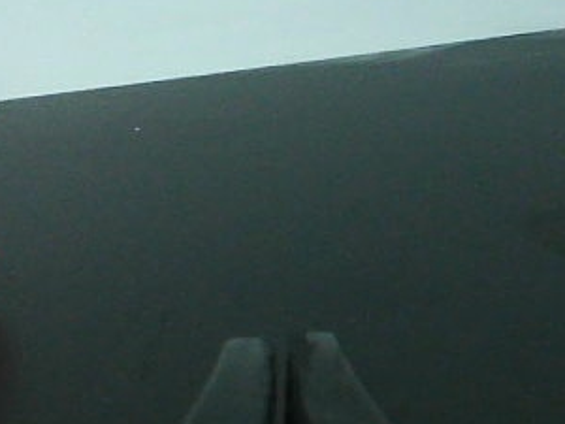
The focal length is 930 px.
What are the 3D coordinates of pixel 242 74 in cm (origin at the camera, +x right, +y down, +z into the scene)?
(-3.7, -12.6, 84.7)

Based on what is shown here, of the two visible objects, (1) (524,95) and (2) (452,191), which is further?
(1) (524,95)

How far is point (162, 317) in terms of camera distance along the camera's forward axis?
487 millimetres

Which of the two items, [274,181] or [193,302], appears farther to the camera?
[274,181]

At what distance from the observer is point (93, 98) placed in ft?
2.741

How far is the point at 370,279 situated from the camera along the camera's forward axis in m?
0.495

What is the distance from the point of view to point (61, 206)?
2.074 ft

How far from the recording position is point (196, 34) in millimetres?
850

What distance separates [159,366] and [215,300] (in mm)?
59

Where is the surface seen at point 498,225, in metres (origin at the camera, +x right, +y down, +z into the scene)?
(0.122, 0.007, 0.529)

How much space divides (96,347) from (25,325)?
0.053 m

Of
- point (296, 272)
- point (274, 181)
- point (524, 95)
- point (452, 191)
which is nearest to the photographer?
point (296, 272)

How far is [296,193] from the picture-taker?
602 mm

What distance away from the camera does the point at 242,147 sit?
0.687 m

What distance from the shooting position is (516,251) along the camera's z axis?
502mm

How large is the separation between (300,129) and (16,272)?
0.248 metres

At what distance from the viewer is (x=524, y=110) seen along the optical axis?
681 mm

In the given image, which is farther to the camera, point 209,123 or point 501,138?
point 209,123

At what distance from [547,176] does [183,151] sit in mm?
265

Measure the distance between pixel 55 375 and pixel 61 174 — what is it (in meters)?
0.261

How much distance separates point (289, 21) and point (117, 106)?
0.175 meters

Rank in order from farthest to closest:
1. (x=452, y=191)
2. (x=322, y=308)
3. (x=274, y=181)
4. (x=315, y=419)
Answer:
(x=274, y=181)
(x=452, y=191)
(x=322, y=308)
(x=315, y=419)

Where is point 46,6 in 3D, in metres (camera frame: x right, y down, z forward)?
(-0.213, -0.186, 0.835)
